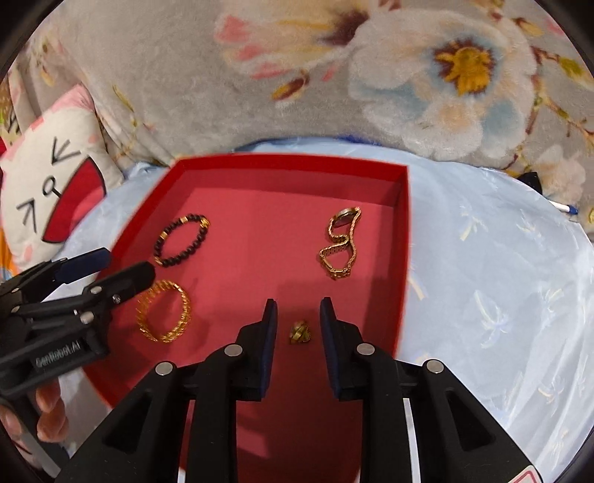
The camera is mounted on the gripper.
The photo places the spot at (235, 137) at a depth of 30.7cm.
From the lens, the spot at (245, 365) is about 7.0cm away.
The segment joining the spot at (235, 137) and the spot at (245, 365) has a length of 32.3cm.
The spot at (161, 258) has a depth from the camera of 20.9cm.
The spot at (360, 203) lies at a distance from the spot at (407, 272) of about 10.7cm.
